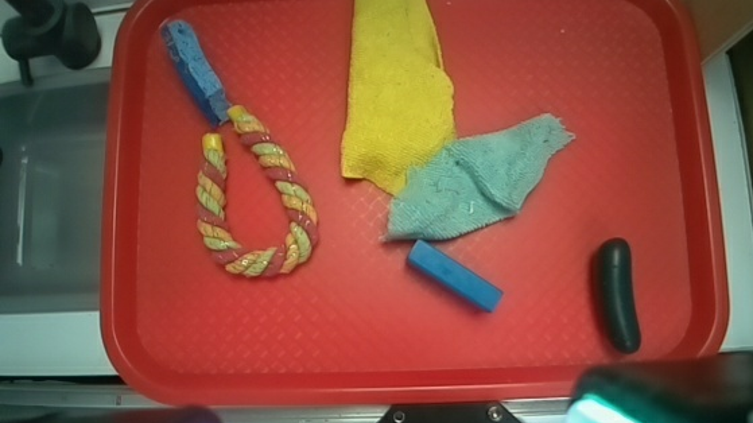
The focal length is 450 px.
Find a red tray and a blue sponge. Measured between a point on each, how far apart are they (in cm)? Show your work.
Red tray: at (404, 380), depth ≈ 28.3 cm
Blue sponge: at (195, 68), depth ≈ 27.8 cm
Difference across the image ≈ 24.2 cm
Depth difference = 28.3 − 27.8 = 0.5 cm
Straight-line distance = √(difference across the image² + depth difference²) = √(24.2² + 0.5²) = 24.2 cm
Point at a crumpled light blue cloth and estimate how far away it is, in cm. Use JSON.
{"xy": [478, 182], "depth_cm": 28.7}
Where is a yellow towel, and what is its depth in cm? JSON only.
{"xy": [391, 80], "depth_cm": 29.1}
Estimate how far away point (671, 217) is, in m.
0.304
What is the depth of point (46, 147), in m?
0.301
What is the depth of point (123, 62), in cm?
29.2
